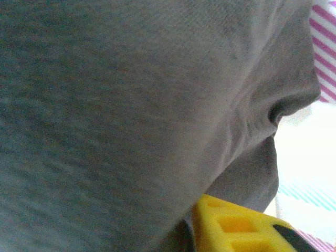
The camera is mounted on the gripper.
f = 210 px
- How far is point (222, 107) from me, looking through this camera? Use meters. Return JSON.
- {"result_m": 0.085}
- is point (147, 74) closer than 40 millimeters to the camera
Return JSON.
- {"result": false}
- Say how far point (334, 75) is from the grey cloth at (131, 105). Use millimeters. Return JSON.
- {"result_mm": 196}
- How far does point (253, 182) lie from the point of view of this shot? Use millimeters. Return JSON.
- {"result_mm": 157}
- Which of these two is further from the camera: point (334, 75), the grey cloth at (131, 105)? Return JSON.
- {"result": "point (334, 75)"}
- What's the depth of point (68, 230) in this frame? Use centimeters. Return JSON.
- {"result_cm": 5.3}
